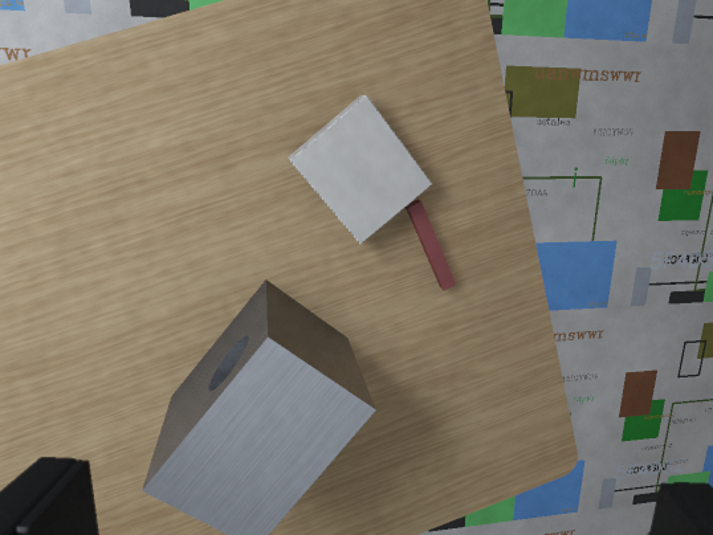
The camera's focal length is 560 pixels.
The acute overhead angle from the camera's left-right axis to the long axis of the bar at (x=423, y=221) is 65°.
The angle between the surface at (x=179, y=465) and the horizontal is 0°.
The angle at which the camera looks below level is 72°.
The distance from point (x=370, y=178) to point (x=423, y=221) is 6 cm.
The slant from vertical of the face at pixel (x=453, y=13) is 90°.
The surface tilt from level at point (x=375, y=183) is 0°.
